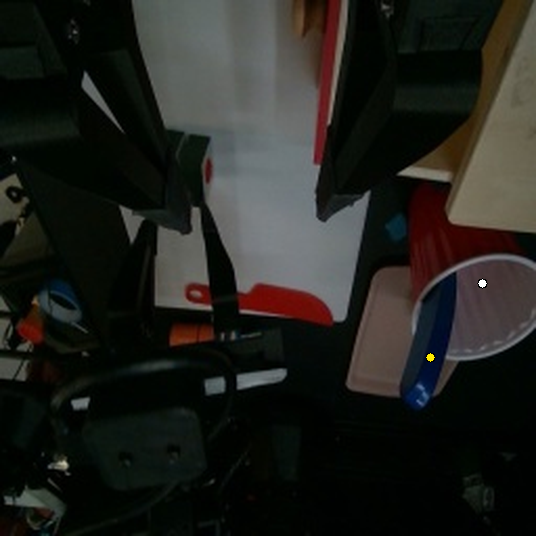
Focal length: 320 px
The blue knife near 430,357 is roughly 22 millimetres across.
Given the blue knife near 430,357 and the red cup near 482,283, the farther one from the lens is the red cup.
